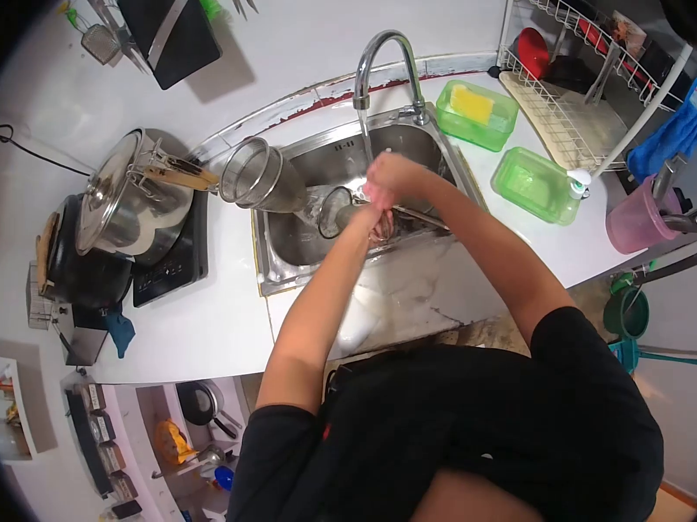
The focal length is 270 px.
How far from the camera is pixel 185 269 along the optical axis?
1.683 feet

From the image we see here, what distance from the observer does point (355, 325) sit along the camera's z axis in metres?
0.45

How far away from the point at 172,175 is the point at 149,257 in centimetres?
27.6

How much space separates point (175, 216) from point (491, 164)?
0.70 meters

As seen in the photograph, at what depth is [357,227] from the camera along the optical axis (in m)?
0.41

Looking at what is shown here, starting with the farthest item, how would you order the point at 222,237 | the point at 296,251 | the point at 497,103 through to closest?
the point at 296,251 > the point at 222,237 > the point at 497,103

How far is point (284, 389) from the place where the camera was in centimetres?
26.2

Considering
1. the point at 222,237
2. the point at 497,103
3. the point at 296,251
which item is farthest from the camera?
the point at 296,251

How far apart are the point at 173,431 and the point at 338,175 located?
149.7 cm

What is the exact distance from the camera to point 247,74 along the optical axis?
17.96 inches

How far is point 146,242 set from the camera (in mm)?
567

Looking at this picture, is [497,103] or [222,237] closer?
[497,103]

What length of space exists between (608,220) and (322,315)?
23.65 inches

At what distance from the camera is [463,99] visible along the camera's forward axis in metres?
0.46

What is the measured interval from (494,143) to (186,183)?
627mm

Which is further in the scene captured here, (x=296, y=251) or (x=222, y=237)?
(x=296, y=251)

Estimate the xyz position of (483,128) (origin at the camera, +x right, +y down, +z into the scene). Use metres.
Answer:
(0.282, -0.289, 0.465)

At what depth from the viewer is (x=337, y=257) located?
1.234 feet

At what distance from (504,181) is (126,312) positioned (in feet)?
3.63

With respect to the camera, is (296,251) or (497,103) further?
(296,251)

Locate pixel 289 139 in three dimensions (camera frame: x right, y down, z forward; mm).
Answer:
(-148, -301, 600)

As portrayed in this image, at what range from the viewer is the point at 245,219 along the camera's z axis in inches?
22.56

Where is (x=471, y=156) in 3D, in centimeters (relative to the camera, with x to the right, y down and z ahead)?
(24.7, -21.7, 47.4)
